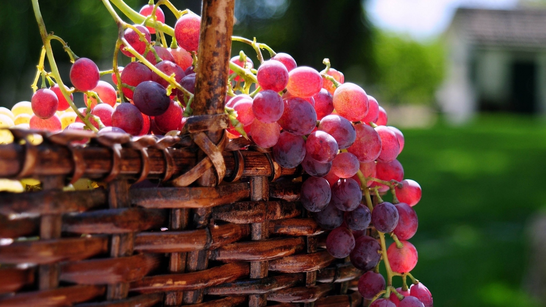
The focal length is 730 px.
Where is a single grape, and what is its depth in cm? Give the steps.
Location: (366, 143)
Edges: (364, 124), (367, 161)
Span in pixels = √((367 − 364)² + (161 − 124)²) = 37 px
Actual span ≈ 2.1 cm
Depth = focal length × actual span ÷ span in pixels = 730 × 2.1 ÷ 37 = 41.4 cm
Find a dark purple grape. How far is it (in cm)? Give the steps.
Location: (315, 194)
Edges: (313, 211), (317, 177)
Span in pixels = √((317 − 313)² + (211 − 177)²) = 34 px
Actual span ≈ 1.9 cm
Depth = focal length × actual span ÷ span in pixels = 730 × 1.9 ÷ 34 = 40.8 cm
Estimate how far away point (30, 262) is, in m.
0.319
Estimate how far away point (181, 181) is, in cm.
35.6
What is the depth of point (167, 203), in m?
0.352
